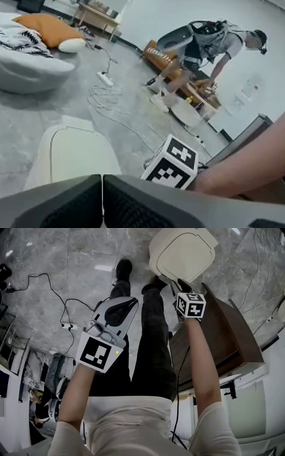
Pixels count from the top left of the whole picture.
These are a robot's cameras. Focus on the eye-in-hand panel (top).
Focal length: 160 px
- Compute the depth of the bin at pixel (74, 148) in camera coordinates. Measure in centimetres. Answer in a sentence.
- The bin at pixel (74, 148) appears at a camera distance of 39.2 centimetres.
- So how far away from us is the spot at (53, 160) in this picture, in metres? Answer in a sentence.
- The spot at (53, 160) has a depth from the camera of 0.331 metres.
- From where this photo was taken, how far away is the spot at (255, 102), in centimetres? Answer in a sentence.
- The distance between the lens and the spot at (255, 102) is 297.4 centimetres.
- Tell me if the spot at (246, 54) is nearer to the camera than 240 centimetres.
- No
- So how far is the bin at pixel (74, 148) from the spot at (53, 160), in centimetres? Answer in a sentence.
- The real-world distance between the bin at pixel (74, 148) and the spot at (53, 160) is approximately 6.8 centimetres.
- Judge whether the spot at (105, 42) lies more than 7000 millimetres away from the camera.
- No
